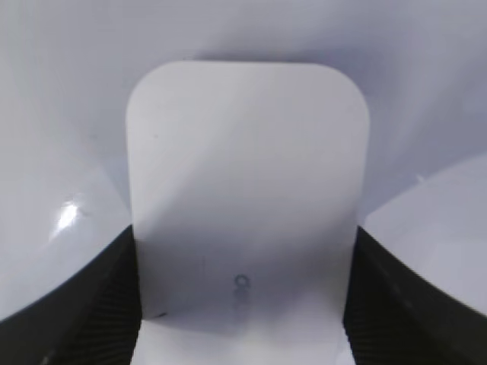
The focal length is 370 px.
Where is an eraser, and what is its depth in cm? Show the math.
Location: (248, 166)
Opposite edges: (132, 212), (356, 212)
Size in pixels = 356 - 132 = 224 px
True size ~ 6.0 cm
Distance from the camera = focal length * true size / size in pixels = 370 * 6.0 / 224 = 9.9 cm
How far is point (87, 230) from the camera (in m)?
0.141
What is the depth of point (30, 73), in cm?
11.6
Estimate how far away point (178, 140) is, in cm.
9.6
